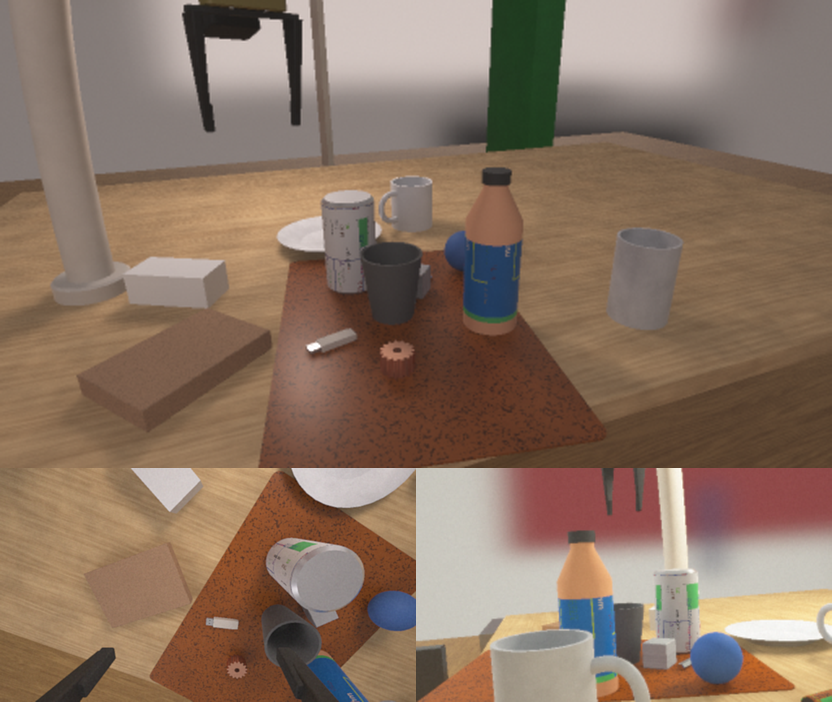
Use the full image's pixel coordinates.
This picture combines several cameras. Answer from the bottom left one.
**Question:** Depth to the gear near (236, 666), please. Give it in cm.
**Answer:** 33.6 cm

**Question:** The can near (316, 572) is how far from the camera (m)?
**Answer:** 0.184 m

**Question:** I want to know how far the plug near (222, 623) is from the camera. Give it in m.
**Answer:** 0.330 m

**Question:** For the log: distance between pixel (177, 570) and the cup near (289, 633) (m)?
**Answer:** 0.200 m

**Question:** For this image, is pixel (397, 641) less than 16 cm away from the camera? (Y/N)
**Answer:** N

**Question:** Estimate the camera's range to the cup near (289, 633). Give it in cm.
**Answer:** 31.7 cm

